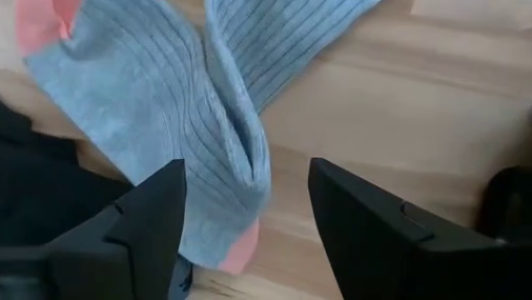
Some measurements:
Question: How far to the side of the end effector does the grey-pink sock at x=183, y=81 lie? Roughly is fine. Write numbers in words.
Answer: left three centimetres

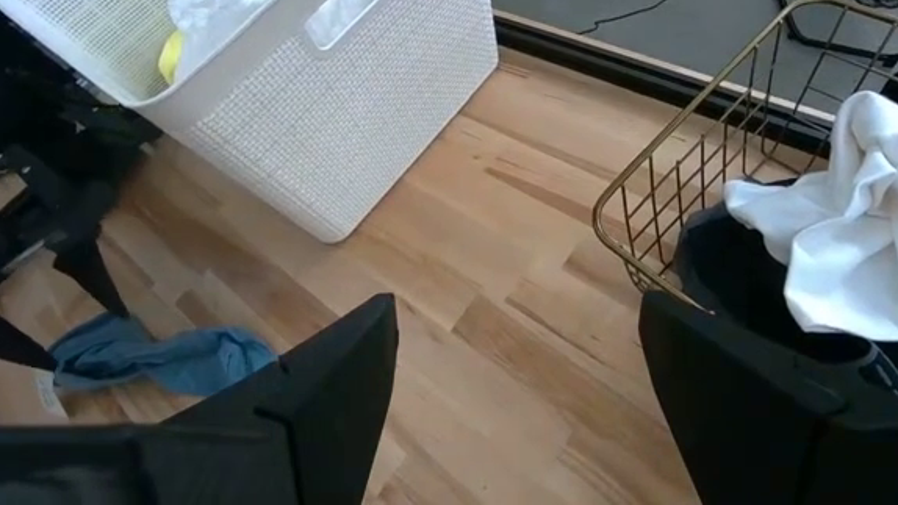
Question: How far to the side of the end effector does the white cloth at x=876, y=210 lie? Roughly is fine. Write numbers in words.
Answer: right nineteen centimetres

